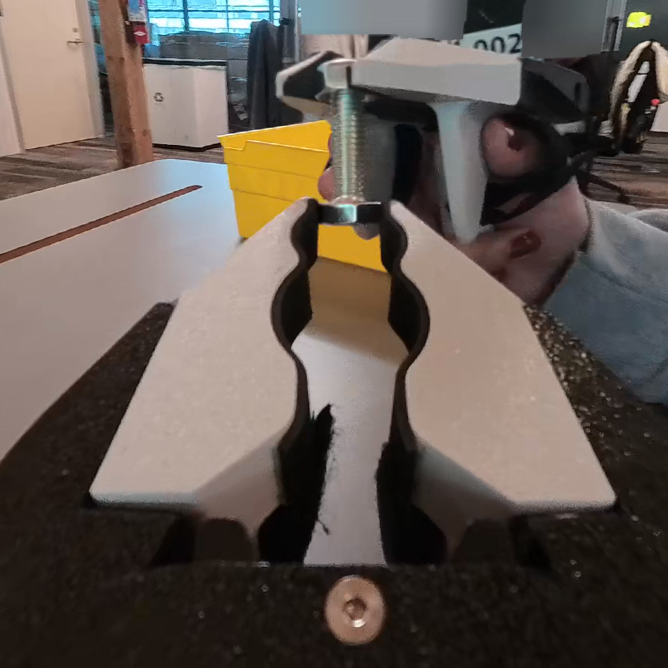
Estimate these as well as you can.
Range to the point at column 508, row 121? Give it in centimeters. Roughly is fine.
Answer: 16
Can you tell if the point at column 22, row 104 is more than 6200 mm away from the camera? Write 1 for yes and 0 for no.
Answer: 0
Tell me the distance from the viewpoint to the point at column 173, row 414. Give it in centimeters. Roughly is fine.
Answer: 8
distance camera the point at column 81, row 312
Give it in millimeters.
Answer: 370
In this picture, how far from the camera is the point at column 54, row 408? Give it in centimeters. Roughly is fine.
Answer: 8
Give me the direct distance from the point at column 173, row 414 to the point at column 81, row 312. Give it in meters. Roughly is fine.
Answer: 0.33
